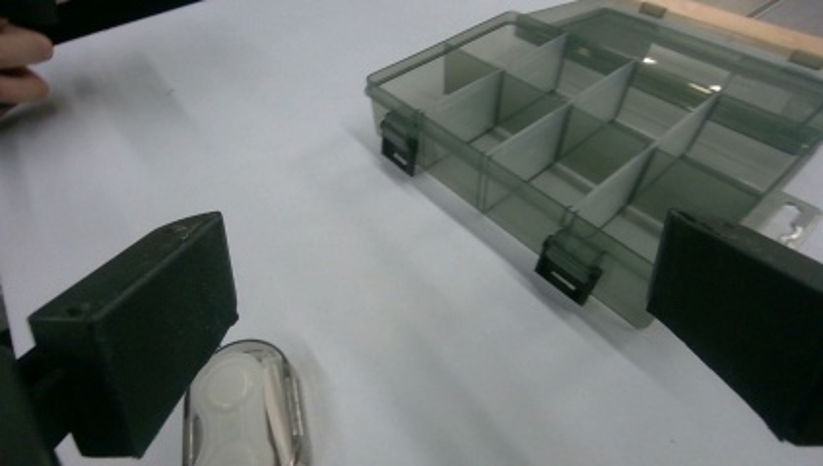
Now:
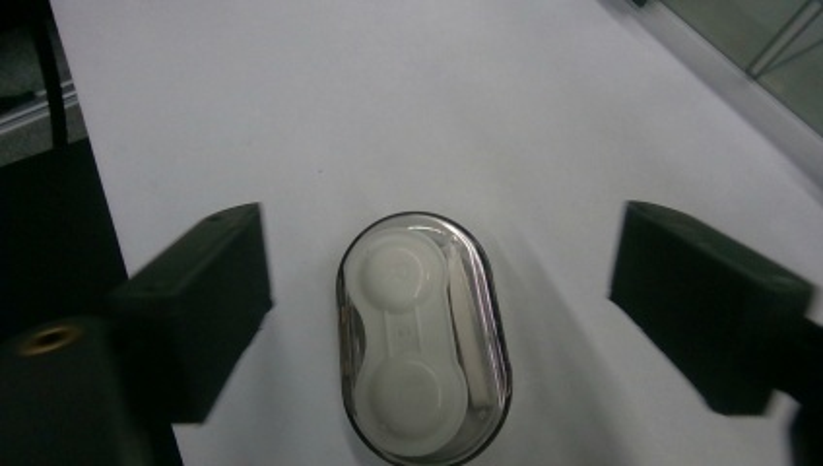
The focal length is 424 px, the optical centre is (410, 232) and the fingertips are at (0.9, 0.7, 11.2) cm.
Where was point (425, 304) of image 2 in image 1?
[247, 403]
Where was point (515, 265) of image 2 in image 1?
[310, 366]
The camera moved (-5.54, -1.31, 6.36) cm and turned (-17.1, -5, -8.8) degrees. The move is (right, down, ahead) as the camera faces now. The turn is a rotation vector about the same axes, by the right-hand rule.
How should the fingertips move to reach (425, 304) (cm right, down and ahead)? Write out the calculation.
In image 1: (247, 403)
Lens distortion: small
Without the rotation = (247, 403) rotated by (17.1, 5, 8.8) degrees = (284, 244)
Parallax in x = 284 - 425 = -141 px
Pixels from centre = 284 - 410 = -126 px
Depth = (focal length * move right - pixels from centre * move ahead) / parallax = (424 * (-5.54) - (-126) * 6.36) / (-141) = (-2348.96 - (-801.36)) / (-141) = -1547.6 / (-141) = 11.0 cm
Right of the camera = (x - centre x) * depth / focal length = (425 - 410) * 11.0 / 424 = 0.4 cm
Down from the camera = (y - centre y) * depth / focal length = (304 - 232) * 11.0 / 424 = 1.9 cm
Offset = (right, down, depth) - fingertips = (0.4, 1.9, 11.0) - (0.9, 0.7, 11.2) = (-0.5, 1.2, -0.2) cm
Between the fingers? maybe
